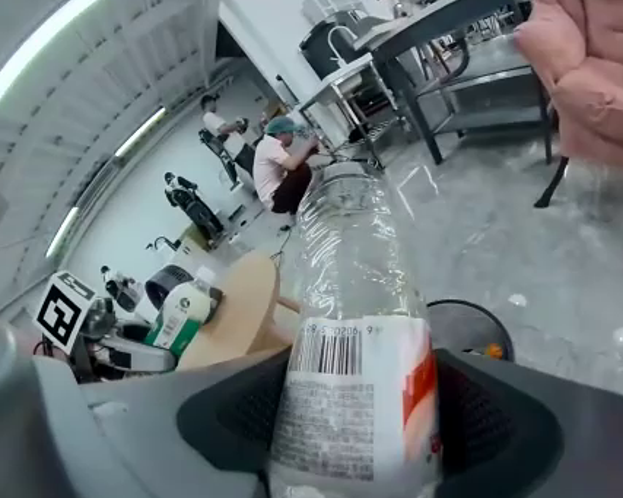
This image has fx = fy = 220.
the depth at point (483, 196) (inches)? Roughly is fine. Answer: About 29 in.
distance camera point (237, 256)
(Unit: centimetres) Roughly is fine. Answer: About 270 cm.
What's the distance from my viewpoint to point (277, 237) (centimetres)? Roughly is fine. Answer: About 212 cm.
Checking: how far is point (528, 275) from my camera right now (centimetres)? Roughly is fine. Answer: About 44 cm.
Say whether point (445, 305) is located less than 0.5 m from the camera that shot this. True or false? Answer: True.
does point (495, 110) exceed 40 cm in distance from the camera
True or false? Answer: True.
